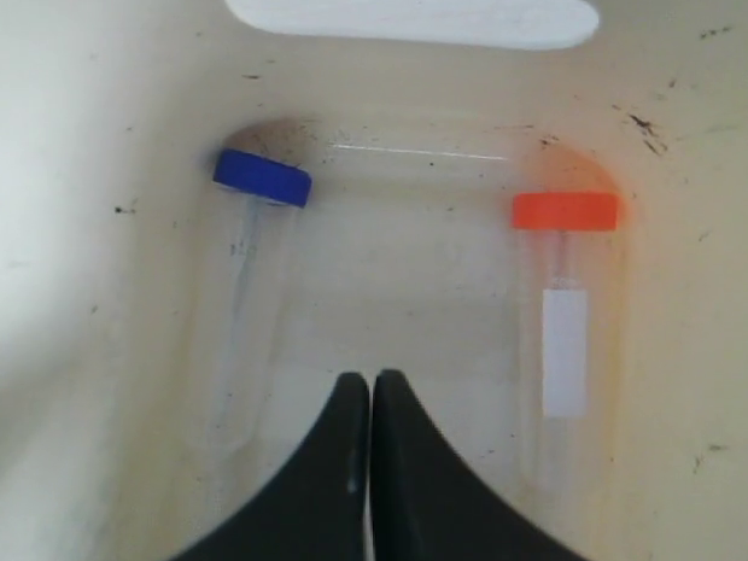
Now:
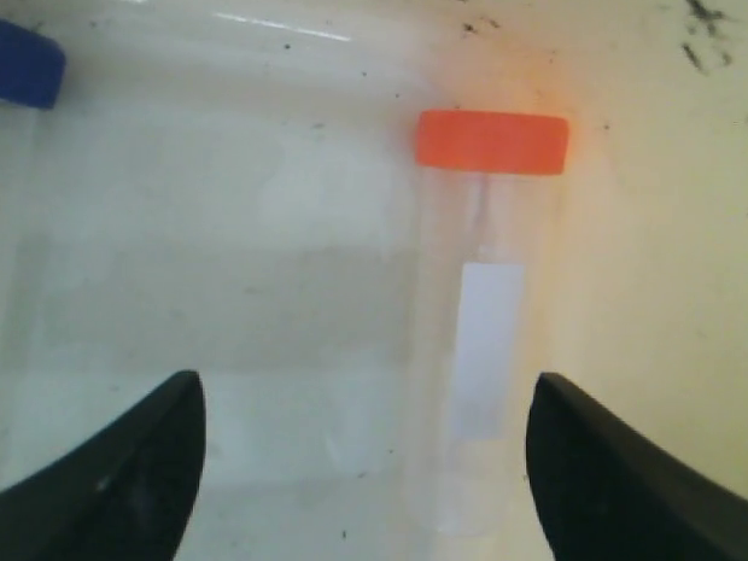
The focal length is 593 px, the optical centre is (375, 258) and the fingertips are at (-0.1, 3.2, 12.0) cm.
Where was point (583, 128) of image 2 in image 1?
[625, 199]
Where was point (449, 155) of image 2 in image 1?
[532, 221]
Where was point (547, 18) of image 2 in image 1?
[580, 133]
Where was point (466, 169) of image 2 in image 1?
[544, 229]
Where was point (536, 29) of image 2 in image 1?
[578, 139]
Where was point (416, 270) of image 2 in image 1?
[515, 298]
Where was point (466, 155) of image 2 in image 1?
[543, 220]
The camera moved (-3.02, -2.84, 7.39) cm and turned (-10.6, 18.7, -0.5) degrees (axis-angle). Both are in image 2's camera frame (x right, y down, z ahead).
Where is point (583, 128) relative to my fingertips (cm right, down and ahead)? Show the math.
Same point in image 1: (625, 199)
Lens distortion: small
With the camera's turn undone = (625, 199) rotated by (10.6, -18.7, 0.5) degrees = (423, 94)
Disparity in x = 423 - 583 = -160 px
Pixels from centre = 423 - 375 = 48 px
Depth = (focal length · move right - pixels from centre · move ahead) / disparity = (593 · (-3.02) - 48 · 7.39) / (-160) = (-1790.86 - 354.72) / (-160) = -2145.58 / (-160) = 13.4 cm
Right of the camera = (x - centre x) · depth / focal length = (583 - 375) · 13.4 / 593 = 4.7 cm
Down from the camera = (y - centre y) · depth / focal length = (128 - 258) · 13.4 / 593 = -2.9 cm
Offset = (right, down, depth) - fingertips = (4.7, -2.9, 13.4) - (-0.1, 3.2, 12.0) = (4.8, -6.1, 1.4) cm
Between the fingers? no
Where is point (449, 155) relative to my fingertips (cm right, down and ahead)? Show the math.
Same point in image 1: (532, 221)
Lens distortion: small
With the camera's turn undone = (532, 221) rotated by (10.6, -18.7, 0.5) degrees = (337, 111)
Disparity in x = 337 - 449 = -112 px
Pixels from centre = 337 - 375 = -38 px
Depth = (focal length · move right - pixels from centre · move ahead) / disparity = (593 · (-3.02) - (-38) · 7.39) / (-112) = (-1790.86 - (-280.82)) / (-112) = -1510.04 / (-112) = 13.5 cm
Right of the camera = (x - centre x) · depth / focal length = (449 - 375) · 13.5 / 593 = 1.7 cm
Down from the camera = (y - centre y) · depth / focal length = (155 - 258) · 13.5 / 593 = -2.3 cm
Offset = (right, down, depth) - fingertips = (1.7, -2.3, 13.5) - (-0.1, 3.2, 12.0) = (1.8, -5.5, 1.5) cm
Between the fingers? no
